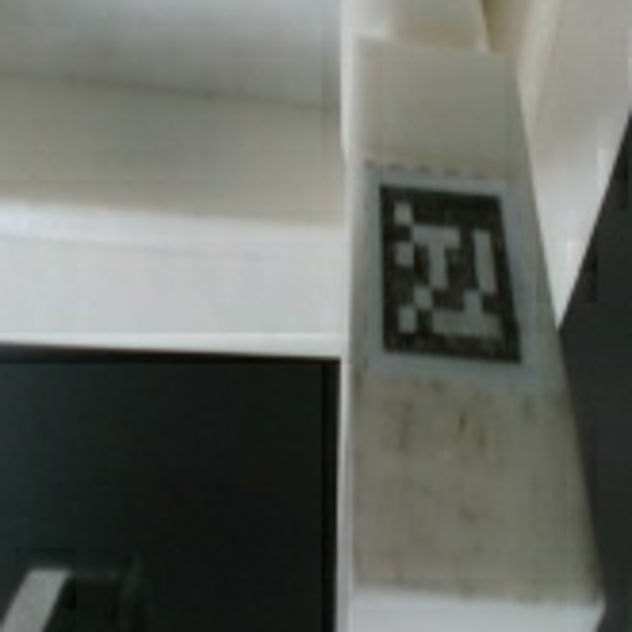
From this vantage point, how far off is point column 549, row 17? 117 millimetres
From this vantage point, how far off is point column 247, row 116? 150 millimetres
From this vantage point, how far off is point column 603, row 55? 120 millimetres
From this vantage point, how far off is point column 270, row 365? 207 millimetres
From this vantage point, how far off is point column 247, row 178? 142 millimetres
